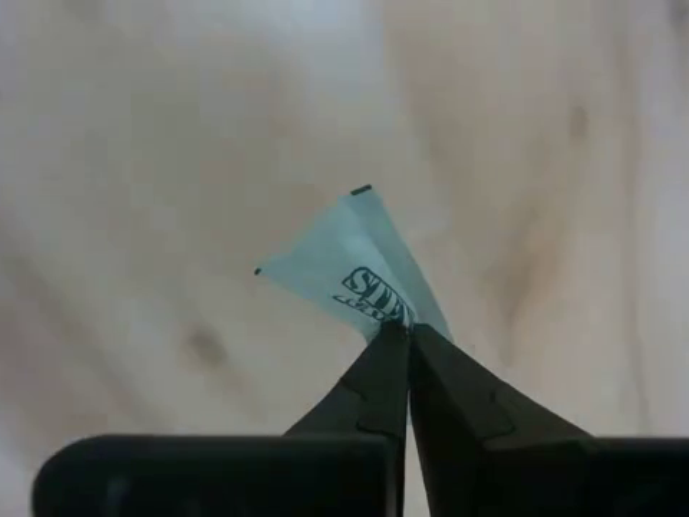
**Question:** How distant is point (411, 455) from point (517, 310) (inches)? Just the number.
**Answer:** 2.5

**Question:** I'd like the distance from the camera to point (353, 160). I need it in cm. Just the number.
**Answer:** 12.1

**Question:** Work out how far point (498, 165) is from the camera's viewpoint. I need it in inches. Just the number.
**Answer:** 5.2

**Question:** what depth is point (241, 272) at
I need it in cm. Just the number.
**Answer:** 12.3

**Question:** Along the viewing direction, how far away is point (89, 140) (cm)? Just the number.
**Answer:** 10.3

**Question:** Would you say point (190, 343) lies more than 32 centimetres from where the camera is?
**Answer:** no

